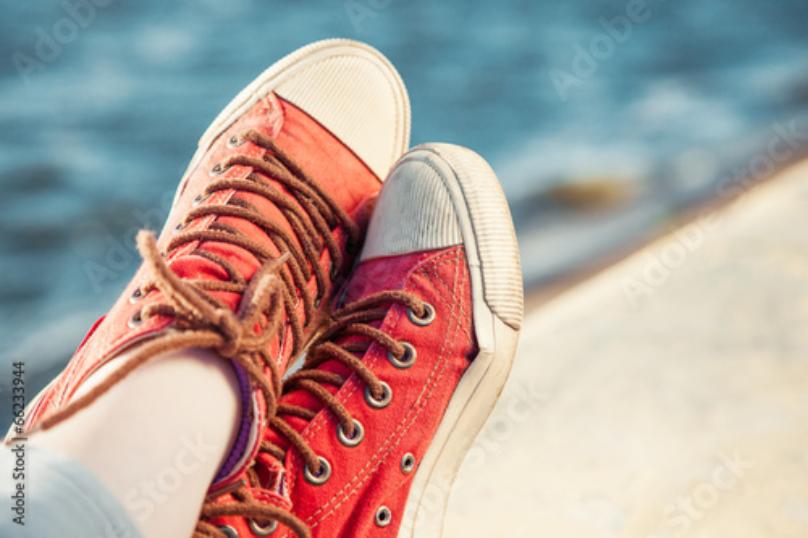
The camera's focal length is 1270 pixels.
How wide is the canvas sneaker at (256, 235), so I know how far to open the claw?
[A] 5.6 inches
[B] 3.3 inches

[B] 3.3 inches

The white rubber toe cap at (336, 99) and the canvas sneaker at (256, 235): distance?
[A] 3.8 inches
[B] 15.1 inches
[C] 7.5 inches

[A] 3.8 inches

